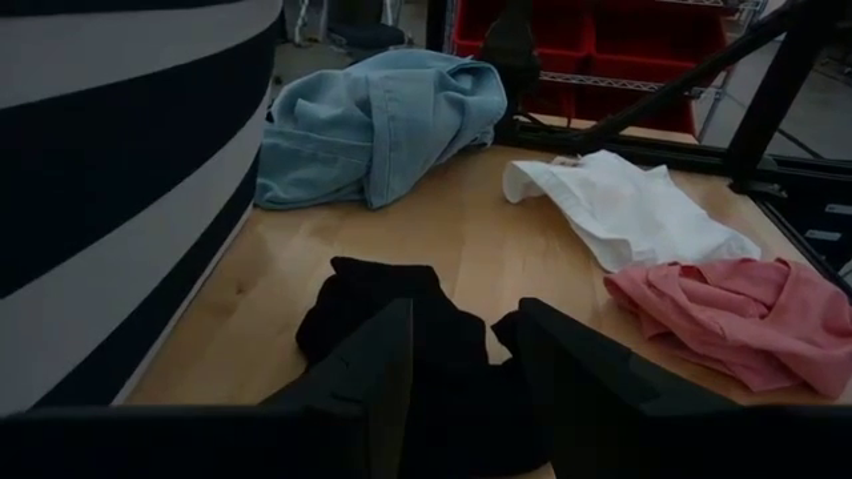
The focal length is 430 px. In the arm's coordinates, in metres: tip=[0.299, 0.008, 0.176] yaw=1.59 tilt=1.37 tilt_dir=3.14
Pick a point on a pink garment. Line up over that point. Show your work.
Pink garment: pixel (747, 314)
Going straight down, the gripper lands: below the image
Error right in the image ~ 0.247 m
Error up in the image ~ 0.169 m
Image right, in the arm's axes = (cos(yaw), sin(yaw)) = (cos(1.59), sin(1.59)) = (-0.019, 1.000)
Image up, in the arm's axes = (-sin(yaw), cos(yaw)) = (-1.000, -0.019)
Move = error right * image right + error up * image up = 0.247 * (-0.019, 1.000) + 0.169 * (-1.000, -0.019) = (-0.174, 0.244) m
Goal = tip + move = (0.299, 0.008) + (-0.174, 0.244) = (0.125, 0.252) m
Length of the move = sqrt((-0.174)**2 + 0.244**2) = 0.300 m
Lined up before moving (within 0.02 m)? 0.300 >= 0.02, so no
